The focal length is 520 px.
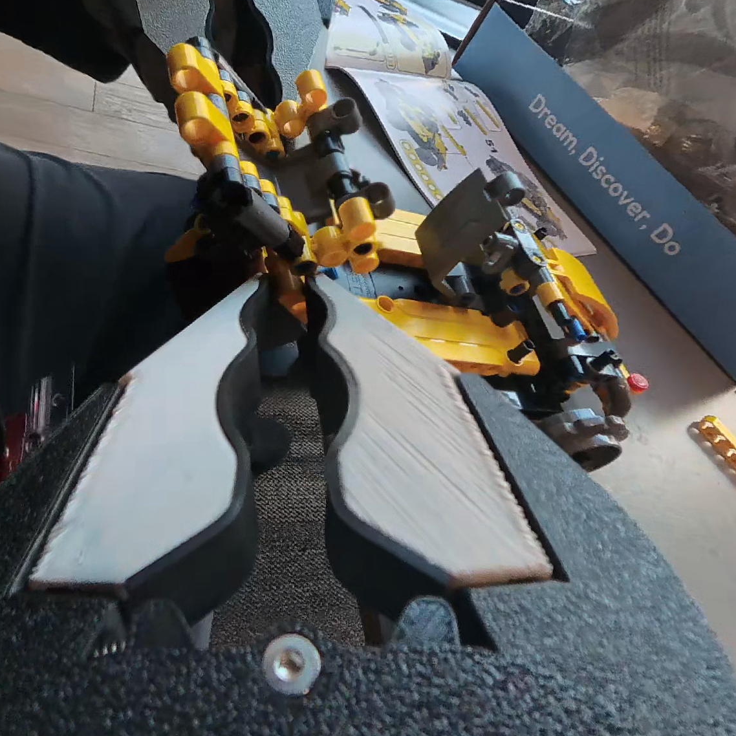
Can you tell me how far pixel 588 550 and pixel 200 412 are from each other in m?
0.06

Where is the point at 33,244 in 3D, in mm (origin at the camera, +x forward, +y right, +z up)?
(200, -144, 54)

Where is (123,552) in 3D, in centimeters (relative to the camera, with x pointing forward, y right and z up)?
(6.4, -3.2, -2.3)

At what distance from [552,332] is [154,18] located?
16.7 cm

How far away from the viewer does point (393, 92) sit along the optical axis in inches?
13.34

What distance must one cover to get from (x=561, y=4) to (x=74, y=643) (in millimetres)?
488

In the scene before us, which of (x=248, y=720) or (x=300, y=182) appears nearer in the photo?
(x=248, y=720)

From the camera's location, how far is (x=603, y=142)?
368mm

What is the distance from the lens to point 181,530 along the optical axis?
67 mm

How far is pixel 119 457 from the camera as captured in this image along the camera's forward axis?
0.249 ft

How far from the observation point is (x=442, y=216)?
6.83 inches

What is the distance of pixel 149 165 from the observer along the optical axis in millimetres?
1160

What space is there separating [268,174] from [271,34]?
6.2 centimetres

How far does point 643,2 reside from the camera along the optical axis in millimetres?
379

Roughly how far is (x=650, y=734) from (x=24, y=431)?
0.16m

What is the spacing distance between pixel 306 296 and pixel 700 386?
0.927 ft

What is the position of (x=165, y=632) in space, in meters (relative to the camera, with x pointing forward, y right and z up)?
(0.057, -0.023, -0.029)

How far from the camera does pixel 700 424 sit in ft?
0.99

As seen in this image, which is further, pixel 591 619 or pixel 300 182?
pixel 300 182

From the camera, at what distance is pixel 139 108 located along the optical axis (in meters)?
1.26
